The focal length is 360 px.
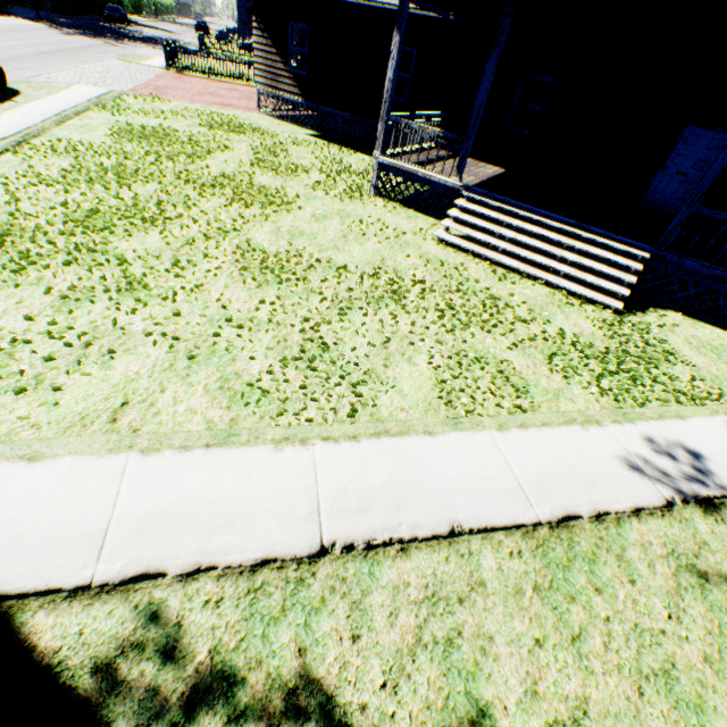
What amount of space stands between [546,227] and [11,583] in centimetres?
1088

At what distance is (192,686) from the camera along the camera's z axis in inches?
95.1

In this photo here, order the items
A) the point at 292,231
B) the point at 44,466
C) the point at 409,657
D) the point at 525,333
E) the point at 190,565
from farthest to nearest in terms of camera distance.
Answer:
the point at 292,231 > the point at 525,333 > the point at 44,466 > the point at 190,565 > the point at 409,657

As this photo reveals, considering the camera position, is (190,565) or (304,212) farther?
(304,212)

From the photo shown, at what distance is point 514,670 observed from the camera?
277cm

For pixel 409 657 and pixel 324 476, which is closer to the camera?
pixel 409 657

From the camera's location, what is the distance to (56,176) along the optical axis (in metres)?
8.39

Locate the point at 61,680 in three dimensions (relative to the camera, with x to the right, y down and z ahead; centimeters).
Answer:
(-194, 204, 234)

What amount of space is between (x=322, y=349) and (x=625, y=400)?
15.3ft

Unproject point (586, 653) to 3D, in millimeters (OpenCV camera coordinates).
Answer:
(1797, 2336, 2926)

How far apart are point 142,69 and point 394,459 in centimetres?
2906

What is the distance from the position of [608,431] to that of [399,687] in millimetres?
4086

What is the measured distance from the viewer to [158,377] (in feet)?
14.6

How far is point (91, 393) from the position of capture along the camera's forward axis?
413cm

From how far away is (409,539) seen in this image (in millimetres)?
3391

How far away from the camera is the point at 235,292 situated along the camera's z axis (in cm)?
609

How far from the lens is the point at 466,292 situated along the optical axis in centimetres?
729

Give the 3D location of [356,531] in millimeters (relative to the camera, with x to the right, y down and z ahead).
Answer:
(-68, 1551, 3365)

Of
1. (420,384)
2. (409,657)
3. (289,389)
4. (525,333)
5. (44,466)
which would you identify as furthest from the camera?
(525,333)

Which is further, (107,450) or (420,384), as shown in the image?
(420,384)

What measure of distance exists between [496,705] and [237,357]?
437 centimetres

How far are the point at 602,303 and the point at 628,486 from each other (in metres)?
5.07

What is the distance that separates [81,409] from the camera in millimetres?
3957
